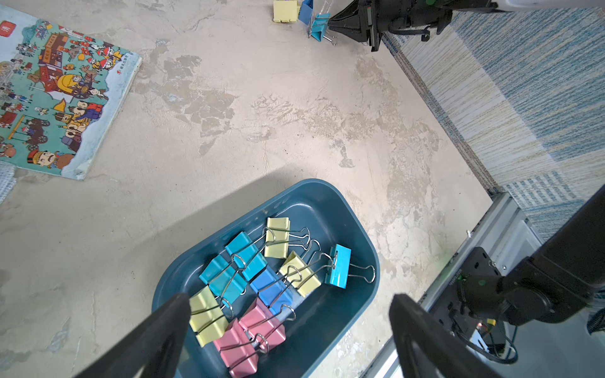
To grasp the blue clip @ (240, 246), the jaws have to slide left.
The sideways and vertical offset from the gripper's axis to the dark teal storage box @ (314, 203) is 3.3cm right and 8.8cm down.
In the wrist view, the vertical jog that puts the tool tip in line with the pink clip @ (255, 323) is 16.1cm down.
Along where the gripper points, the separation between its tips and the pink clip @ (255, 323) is 8.9cm.
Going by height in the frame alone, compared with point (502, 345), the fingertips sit higher.
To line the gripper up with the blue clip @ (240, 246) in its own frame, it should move 6.6cm left and 9.9cm down.
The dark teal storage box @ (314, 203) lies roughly 23.8cm from the fingertips.
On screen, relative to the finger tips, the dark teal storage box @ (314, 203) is higher.
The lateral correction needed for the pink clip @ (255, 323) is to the left.
